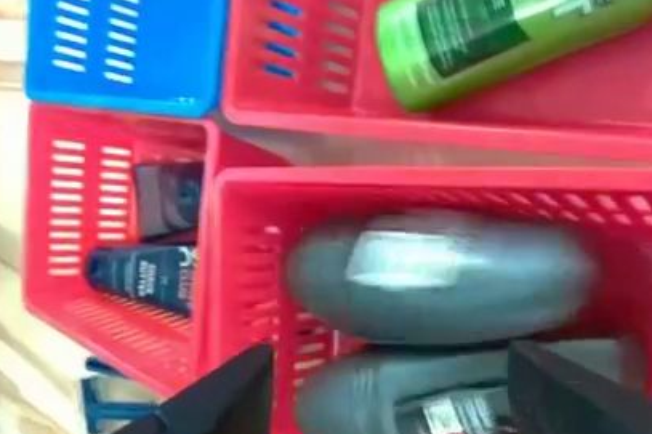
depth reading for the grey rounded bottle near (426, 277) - 15.7 centimeters.
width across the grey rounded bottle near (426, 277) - 4.0 centimeters.
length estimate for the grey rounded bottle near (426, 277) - 9.8 centimeters.
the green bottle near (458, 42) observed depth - 15.5 centimeters.
